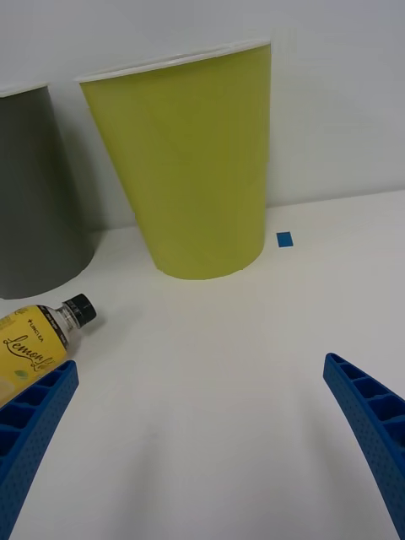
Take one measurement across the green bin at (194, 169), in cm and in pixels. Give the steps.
Actual size ≈ 23.1 cm
Edges: (173, 58), (220, 276)
Size in pixels = √((220 - 173)² + (276 - 58)²) = 223 px
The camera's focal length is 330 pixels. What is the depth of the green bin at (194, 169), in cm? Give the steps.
Distance = focal length · actual size / size in pixels = 330 · 23.1 / 223 = 34.2 cm
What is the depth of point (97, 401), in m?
0.288
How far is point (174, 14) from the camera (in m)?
0.390
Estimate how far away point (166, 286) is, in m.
0.408
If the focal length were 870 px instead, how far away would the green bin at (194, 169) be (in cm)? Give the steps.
Distance = focal length · actual size / size in pixels = 870 · 23.1 / 223 = 90.1 cm
